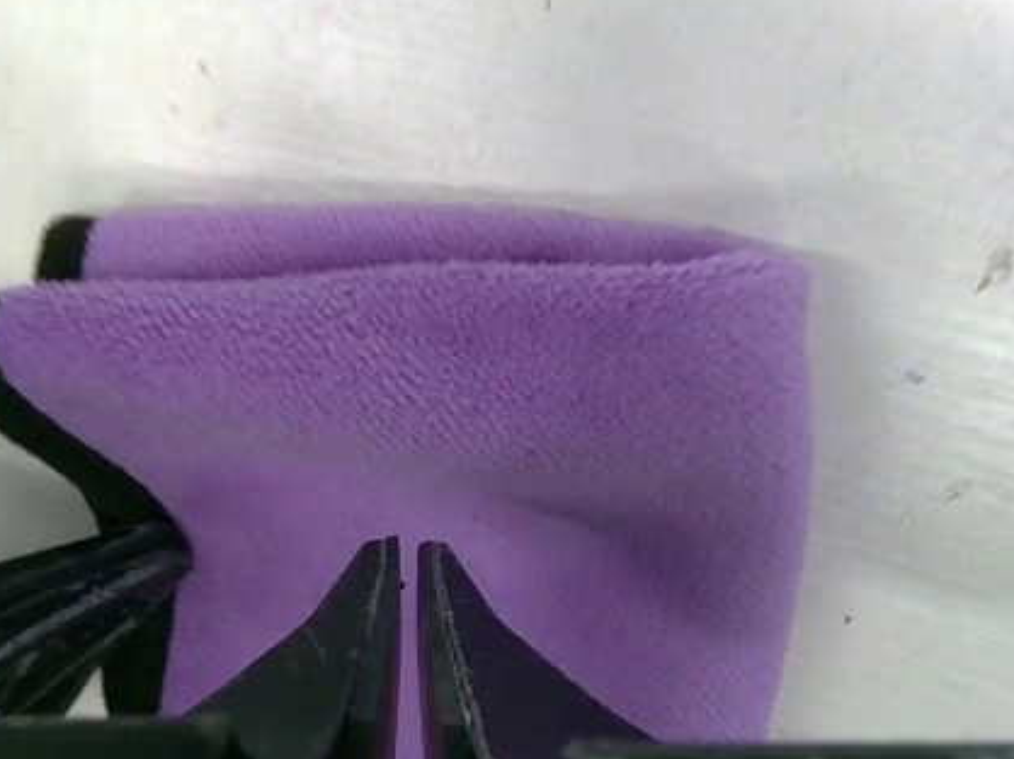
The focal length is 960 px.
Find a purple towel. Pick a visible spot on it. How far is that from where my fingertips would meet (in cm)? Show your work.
Where the fingertips would meet: pixel (405, 564), depth ≈ 14.9 cm
Purple towel: pixel (566, 396), depth ≈ 15.5 cm
Ahead = object depth − fingertip depth = 15.5 − 14.9 = 0.6 cm
Right of the fingertips ≈ 2.6 cm
Down from the fingertips ≈ -2.6 cm
Straight-line distance = √(ahead² + right² + down²) = √(0.6² + 2.6² + (-2.6)²) = 3.7 cm
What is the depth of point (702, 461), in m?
0.154
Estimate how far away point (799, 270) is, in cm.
14.0
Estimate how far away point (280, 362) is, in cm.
16.3
